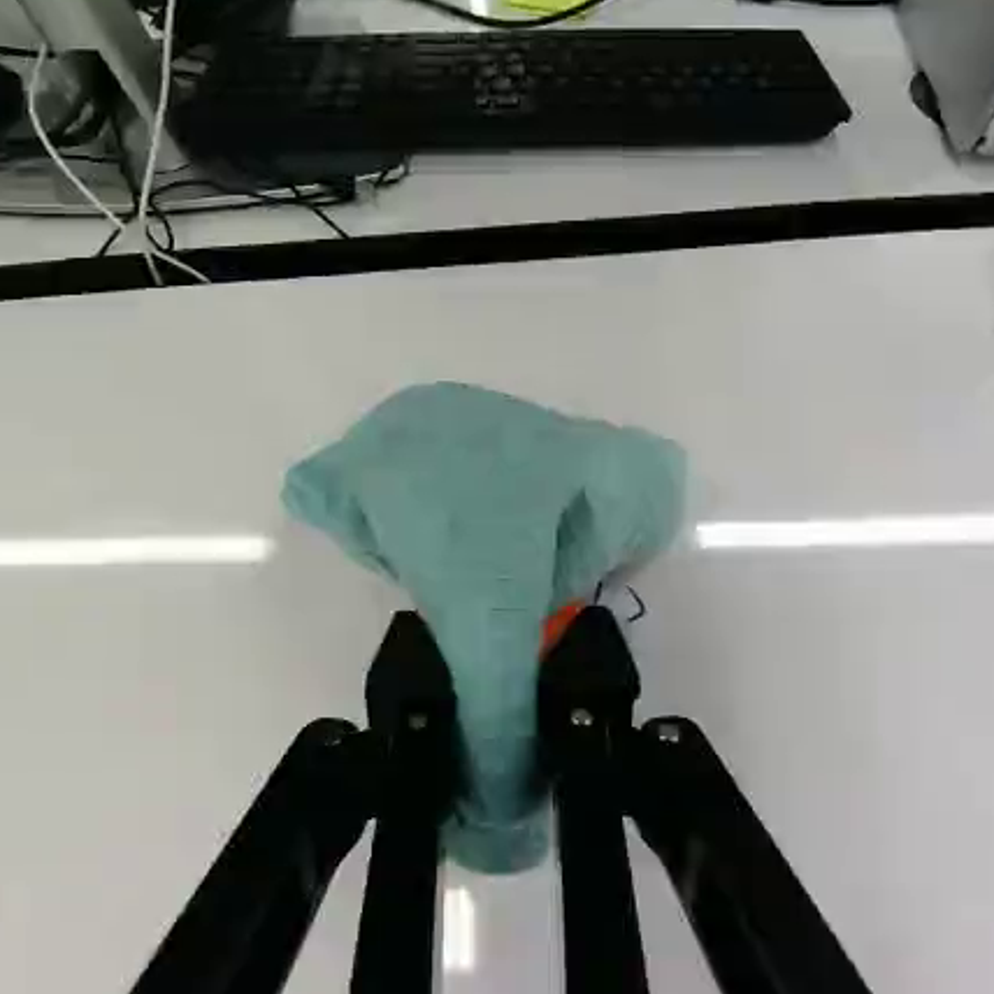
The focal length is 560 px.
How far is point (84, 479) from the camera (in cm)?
29.8
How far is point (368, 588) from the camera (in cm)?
26.5
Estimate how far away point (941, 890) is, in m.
0.20
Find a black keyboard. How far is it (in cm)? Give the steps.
Position in the image: (512, 87)
Opposite edges: (188, 98), (831, 83)
Size in the image = sqrt((831 - 188)^2 + (98 - 83)^2) = 643 px
True size: about 43.3 cm
Depth = focal length * true size / size in the image = 560 * 43.3 / 643 = 37.7 cm
